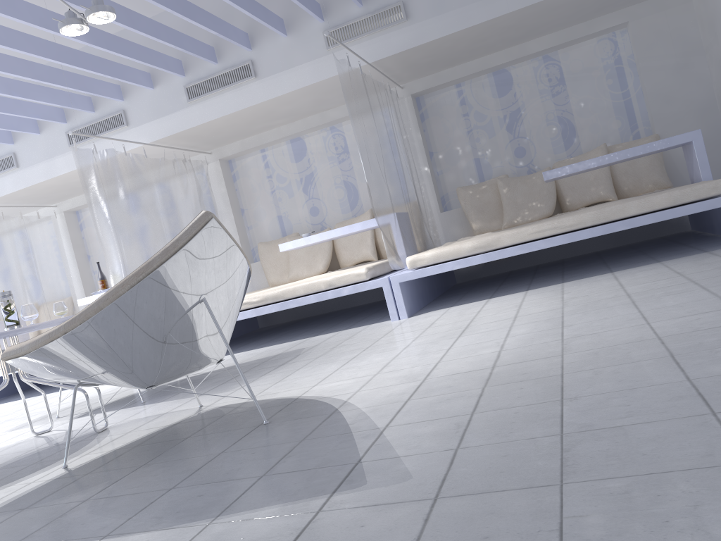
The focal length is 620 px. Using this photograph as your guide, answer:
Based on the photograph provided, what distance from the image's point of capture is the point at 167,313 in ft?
6.90

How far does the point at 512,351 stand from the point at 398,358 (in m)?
0.60

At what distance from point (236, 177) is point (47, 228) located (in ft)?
7.81

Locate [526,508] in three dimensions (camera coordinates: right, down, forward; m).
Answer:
(0.27, 0.39, 1.03)

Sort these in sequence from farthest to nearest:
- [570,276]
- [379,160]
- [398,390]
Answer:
[379,160]
[570,276]
[398,390]

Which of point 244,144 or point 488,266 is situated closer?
point 488,266

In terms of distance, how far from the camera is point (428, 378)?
2.19 metres

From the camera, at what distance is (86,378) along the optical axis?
215cm

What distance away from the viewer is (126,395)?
152 inches

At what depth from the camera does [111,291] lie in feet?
6.47

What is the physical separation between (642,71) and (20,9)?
4.82m

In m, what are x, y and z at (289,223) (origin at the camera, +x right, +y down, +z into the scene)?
(-0.78, -0.51, 6.80)

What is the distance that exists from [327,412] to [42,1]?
4.61 metres

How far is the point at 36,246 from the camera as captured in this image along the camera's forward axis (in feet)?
23.2

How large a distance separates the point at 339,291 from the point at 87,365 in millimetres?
2366

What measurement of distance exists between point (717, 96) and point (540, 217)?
1.73 metres

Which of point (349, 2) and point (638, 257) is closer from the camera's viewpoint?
point (638, 257)

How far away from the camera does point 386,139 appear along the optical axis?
490cm

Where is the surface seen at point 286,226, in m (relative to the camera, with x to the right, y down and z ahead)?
(-0.81, -0.48, 6.81)

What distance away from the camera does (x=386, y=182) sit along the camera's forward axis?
4696 mm

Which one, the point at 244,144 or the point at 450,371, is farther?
the point at 244,144

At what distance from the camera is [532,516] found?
1.00 metres

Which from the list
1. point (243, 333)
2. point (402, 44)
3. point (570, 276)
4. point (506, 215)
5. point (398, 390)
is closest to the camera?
point (398, 390)
